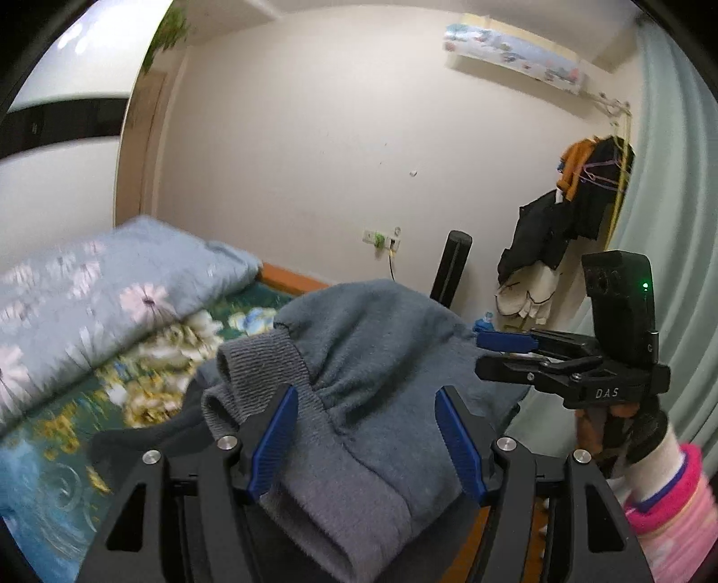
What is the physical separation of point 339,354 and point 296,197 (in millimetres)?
2028

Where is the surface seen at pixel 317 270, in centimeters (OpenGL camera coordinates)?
(-35.2, 34.0, -210.7)

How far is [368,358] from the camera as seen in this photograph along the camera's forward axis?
169 mm

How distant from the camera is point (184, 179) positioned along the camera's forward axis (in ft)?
7.125

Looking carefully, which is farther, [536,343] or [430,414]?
[536,343]

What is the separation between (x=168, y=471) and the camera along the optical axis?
0.059m

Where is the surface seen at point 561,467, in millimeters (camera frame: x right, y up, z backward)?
(63, -49, -60)

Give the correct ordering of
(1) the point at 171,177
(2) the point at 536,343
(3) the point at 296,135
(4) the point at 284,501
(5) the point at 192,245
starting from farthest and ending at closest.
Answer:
(1) the point at 171,177, (3) the point at 296,135, (5) the point at 192,245, (2) the point at 536,343, (4) the point at 284,501

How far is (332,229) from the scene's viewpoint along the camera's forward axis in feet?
6.327

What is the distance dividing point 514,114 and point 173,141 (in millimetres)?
3209

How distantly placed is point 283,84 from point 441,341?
237.0 centimetres

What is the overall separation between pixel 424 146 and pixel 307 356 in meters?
1.790

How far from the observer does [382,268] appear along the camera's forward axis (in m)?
1.921

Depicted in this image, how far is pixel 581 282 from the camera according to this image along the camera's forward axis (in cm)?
136.0

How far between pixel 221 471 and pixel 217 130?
9.250 feet

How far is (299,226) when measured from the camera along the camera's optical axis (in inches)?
78.70

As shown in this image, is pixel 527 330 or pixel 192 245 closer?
pixel 192 245

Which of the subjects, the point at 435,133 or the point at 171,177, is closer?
the point at 435,133

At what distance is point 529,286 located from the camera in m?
1.432

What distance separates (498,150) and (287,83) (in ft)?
5.441

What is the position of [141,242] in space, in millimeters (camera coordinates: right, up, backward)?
(-896, 289, -817)

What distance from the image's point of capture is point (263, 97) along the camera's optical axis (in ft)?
5.343

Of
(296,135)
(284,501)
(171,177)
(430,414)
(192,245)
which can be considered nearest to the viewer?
(284,501)
